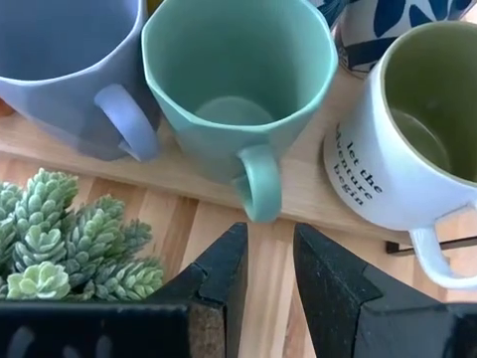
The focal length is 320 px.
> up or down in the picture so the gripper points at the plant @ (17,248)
Should be down.
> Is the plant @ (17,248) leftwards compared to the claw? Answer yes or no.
Yes
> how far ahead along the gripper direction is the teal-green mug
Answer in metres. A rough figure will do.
About 0.11 meters, forward only.
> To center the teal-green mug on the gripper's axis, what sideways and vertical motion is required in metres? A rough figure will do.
Just 0.01 meters left and 0.06 meters up.
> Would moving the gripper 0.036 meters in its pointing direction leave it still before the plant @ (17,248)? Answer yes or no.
No
